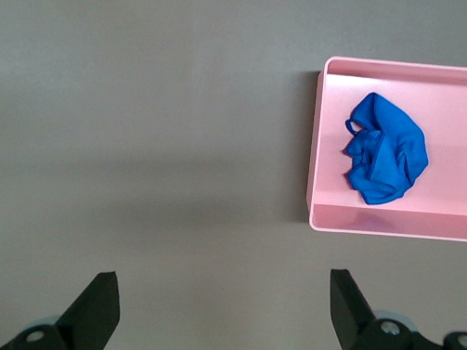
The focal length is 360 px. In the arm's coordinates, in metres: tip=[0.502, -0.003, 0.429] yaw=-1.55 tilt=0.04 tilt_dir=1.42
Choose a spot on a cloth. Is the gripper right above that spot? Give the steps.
Cloth: pixel (387, 151)
Going straight down, the gripper lands at: (250, 153)
Gap right in the image ≈ 0.210 m
Gap up in the image ≈ 0.006 m
Image right, in the arm's axes = (cos(yaw), sin(yaw)) = (cos(-1.55), sin(-1.55)) = (0.021, -1.000)
Image up, in the arm's axes = (-sin(yaw), cos(yaw)) = (1.000, 0.021)
Move = gap right × image right + gap up × image up = 0.210 × (0.021, -1.000) + 0.006 × (1.000, 0.021) = (0.010, -0.210) m
Goal = tip + move = (0.502, -0.003) + (0.010, -0.210) = (0.512, -0.213) m
Distance to move = √(0.010² + (-0.210)²) = 0.210 m
Lined up (within 0.02 m)? 0.210 ≥ 0.02, so no
